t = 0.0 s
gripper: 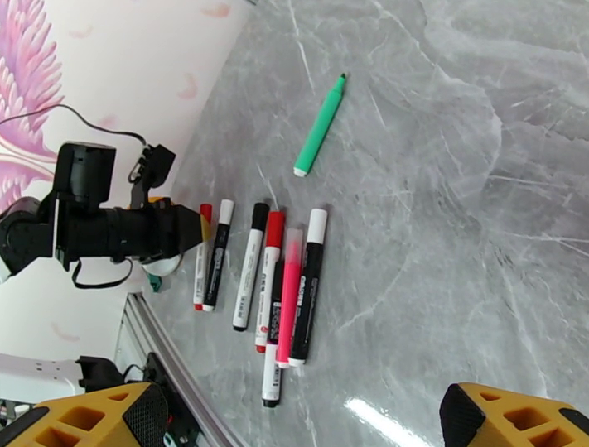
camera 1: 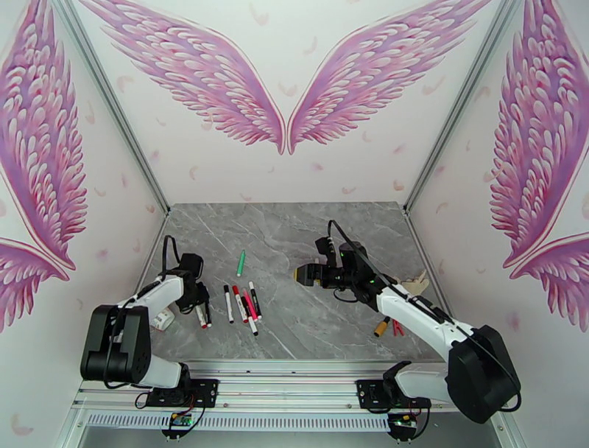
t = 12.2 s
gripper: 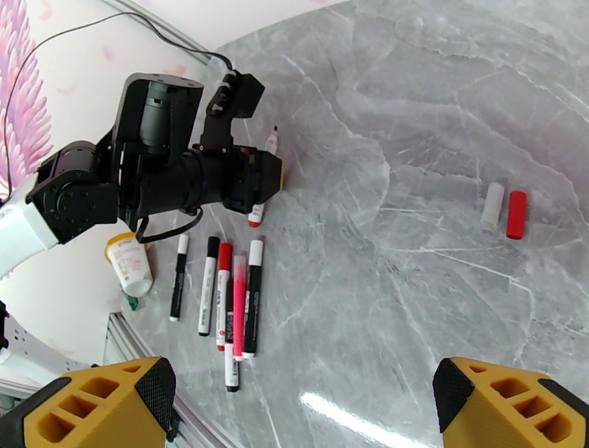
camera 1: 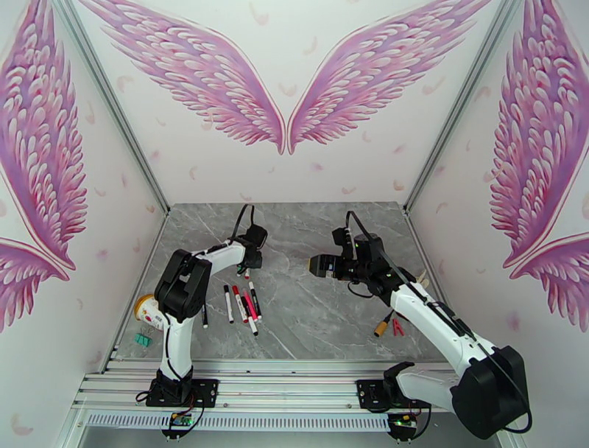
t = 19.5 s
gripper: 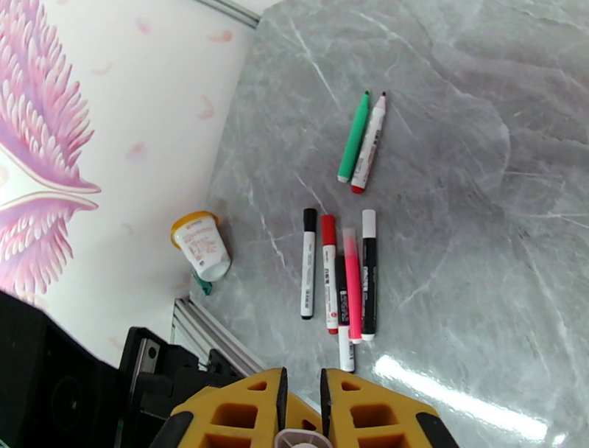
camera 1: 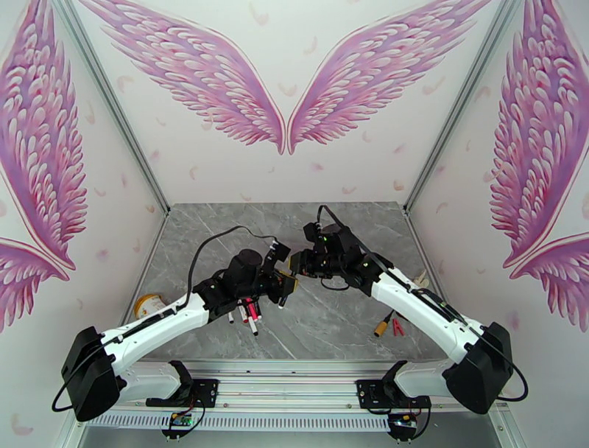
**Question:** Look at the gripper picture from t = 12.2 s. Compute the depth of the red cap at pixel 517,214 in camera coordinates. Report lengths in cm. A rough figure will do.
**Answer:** 21

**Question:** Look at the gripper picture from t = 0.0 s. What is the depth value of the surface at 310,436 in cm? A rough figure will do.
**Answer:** 27

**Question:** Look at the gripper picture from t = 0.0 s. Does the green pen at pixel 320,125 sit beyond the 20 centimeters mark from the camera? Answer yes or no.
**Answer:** Yes.

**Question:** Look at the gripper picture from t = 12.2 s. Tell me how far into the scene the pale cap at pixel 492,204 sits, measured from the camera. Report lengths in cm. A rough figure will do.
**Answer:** 23

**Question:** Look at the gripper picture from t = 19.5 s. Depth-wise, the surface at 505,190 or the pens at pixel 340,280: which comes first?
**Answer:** surface at 505,190

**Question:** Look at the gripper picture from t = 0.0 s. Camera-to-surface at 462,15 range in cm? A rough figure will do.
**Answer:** 26

